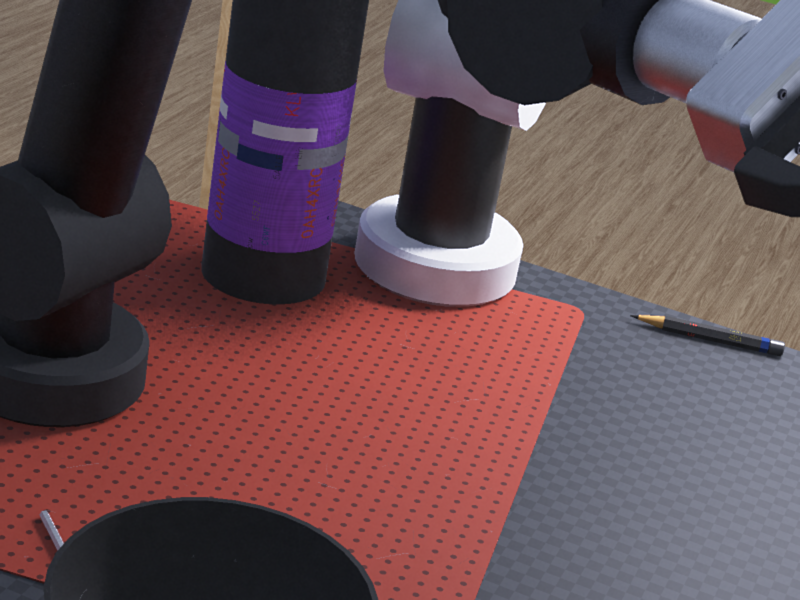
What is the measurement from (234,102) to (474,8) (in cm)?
30.8

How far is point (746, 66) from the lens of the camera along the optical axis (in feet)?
2.519

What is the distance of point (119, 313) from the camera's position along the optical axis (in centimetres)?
106.8

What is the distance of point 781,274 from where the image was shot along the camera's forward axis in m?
3.661

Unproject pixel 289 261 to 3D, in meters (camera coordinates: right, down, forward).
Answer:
(-0.075, -0.026, 1.171)

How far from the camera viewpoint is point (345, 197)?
3.657 meters

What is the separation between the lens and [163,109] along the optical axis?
3.924 meters

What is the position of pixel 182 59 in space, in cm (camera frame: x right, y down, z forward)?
(-53.0, -58.6, 422.0)

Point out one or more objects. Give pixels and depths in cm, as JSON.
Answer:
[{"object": "pencil", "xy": [714, 334], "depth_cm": 123.5}]

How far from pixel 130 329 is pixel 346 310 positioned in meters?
0.189

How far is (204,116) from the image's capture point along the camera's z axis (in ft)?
12.880

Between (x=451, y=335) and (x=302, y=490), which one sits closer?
(x=302, y=490)

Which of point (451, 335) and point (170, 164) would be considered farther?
point (170, 164)

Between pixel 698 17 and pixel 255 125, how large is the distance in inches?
15.75

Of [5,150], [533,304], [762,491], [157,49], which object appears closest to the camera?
[157,49]

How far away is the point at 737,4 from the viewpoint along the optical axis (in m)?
5.394

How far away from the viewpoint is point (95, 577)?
2.741 ft

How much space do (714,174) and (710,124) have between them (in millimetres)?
3396
